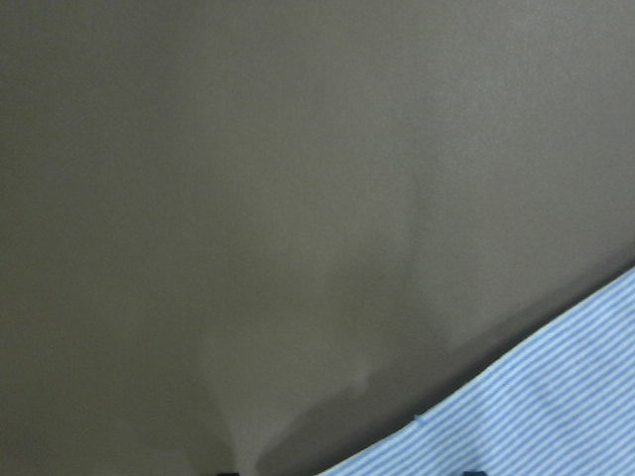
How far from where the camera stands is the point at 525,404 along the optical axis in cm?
15.2

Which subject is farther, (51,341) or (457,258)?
(457,258)

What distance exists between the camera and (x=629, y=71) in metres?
0.173

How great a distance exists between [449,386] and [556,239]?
65mm

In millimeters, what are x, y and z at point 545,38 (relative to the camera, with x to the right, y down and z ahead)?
(83, -74, 167)

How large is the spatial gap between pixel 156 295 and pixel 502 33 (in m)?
0.149

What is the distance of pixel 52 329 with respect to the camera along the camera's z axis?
0.453 ft

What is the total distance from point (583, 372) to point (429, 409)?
0.055 metres

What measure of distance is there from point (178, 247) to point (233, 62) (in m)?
0.062

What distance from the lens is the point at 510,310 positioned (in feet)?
0.534

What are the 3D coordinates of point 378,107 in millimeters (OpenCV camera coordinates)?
(21, -45, 157)

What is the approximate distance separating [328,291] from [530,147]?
0.293 ft

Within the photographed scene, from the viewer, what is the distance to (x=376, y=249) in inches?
6.11

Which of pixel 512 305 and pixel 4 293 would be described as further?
pixel 512 305

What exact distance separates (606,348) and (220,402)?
13.1 cm

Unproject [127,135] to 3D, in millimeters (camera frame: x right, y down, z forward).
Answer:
(-59, -33, 143)

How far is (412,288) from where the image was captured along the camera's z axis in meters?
0.157

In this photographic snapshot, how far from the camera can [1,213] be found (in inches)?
5.37

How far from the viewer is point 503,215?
0.163 metres

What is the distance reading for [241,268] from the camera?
14.8 cm
